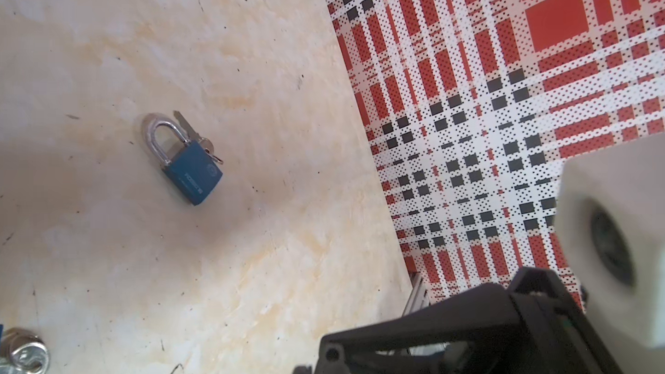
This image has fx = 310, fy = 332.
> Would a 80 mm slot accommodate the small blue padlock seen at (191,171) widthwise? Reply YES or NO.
YES
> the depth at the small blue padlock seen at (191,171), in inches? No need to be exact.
9
